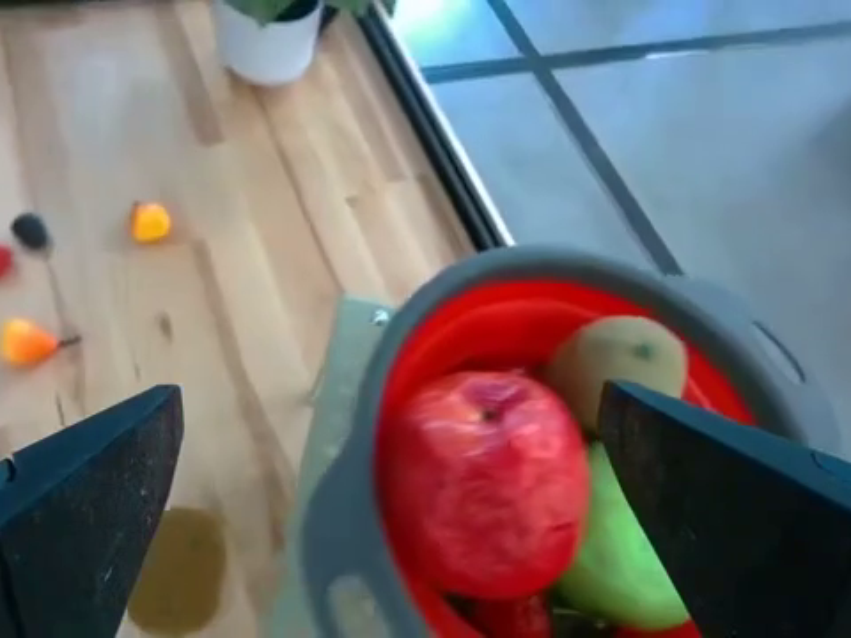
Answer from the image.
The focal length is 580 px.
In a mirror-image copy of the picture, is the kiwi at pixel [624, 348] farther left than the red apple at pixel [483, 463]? yes
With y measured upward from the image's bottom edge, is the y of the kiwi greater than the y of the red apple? yes
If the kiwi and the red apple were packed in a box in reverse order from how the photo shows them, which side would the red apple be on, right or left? right
